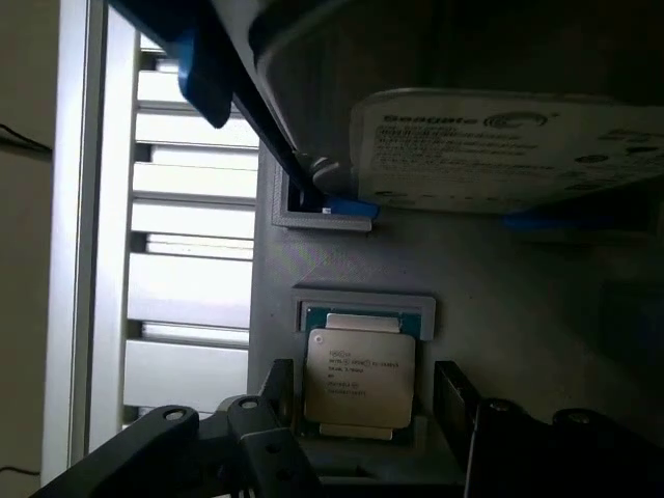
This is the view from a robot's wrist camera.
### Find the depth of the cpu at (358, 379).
15.4 cm

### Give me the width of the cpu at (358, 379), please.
4.2 cm

